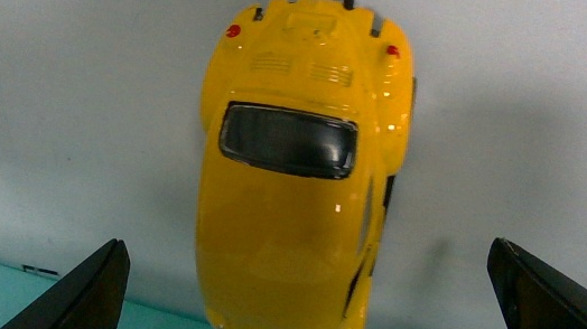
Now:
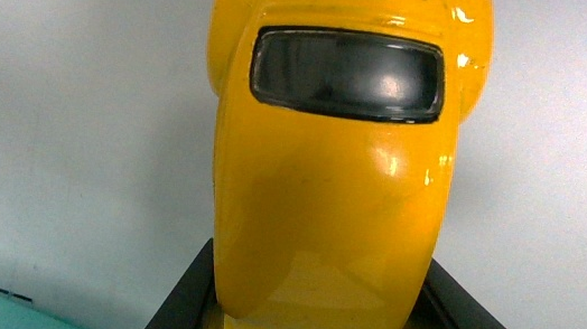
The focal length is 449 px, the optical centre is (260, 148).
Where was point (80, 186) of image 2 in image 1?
[70, 151]
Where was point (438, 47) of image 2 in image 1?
moved
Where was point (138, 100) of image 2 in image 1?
[101, 42]
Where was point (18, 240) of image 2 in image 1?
[29, 216]
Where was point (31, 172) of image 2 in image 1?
[20, 145]
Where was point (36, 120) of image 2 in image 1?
[5, 86]
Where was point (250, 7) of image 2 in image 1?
moved
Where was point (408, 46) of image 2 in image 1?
moved
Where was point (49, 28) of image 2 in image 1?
out of view
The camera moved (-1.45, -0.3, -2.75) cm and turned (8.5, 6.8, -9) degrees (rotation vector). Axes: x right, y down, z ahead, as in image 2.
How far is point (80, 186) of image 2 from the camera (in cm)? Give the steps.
Match in image 1: (70, 151)
Lens distortion: small
Corrected for the turn = (70, 151) rotated by (-8.5, -6.8, 9) degrees = (-1, 184)
Shift in x = -1 − 80 = -81 px
Pixels from centre = -1 − 260 = -261 px
Depth = (focal length × move right − pixels from centre × move ahead) ÷ shift = (449 × (-1.45) − (-261) × (-2.75)) ÷ (-81) = (-651.05 − 717.75) ÷ (-81) = -1368.8 ÷ (-81) = 16.9 cm
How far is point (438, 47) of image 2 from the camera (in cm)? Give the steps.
Match in image 1: it moved, so can't triangulate
Depth by eye ≈ 6.3 cm
